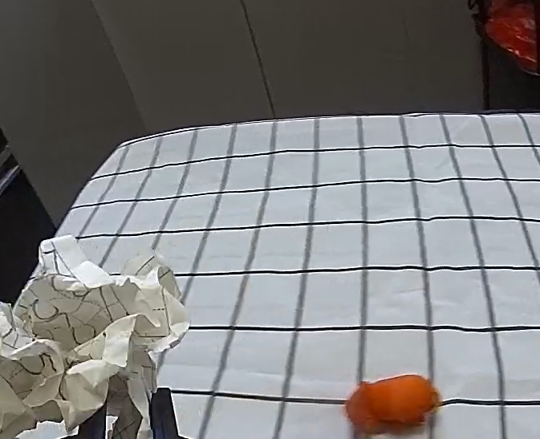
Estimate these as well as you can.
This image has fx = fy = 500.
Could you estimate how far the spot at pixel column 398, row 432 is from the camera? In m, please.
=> approx. 0.220 meters
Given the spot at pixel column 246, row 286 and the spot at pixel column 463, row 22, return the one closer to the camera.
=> the spot at pixel column 246, row 286
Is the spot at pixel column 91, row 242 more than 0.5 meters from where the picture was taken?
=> no
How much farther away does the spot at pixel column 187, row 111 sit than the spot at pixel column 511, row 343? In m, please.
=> approx. 1.018 meters
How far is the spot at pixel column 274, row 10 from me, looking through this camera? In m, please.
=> approx. 1.068 meters
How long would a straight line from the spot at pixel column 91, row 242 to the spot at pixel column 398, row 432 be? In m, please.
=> approx. 0.284 meters
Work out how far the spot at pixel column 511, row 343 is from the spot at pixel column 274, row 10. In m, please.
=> approx. 0.987 meters
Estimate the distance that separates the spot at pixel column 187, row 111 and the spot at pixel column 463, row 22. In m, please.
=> approx. 0.737 meters
